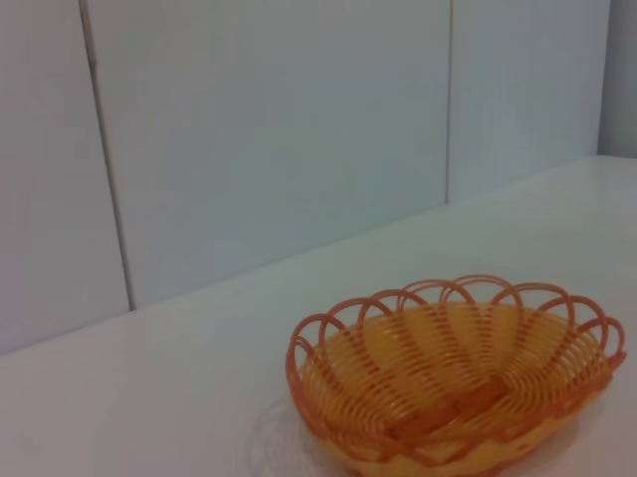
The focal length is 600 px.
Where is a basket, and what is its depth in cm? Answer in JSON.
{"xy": [453, 382], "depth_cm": 32.8}
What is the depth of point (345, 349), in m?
0.315
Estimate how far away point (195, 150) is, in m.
0.462
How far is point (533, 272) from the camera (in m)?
0.492
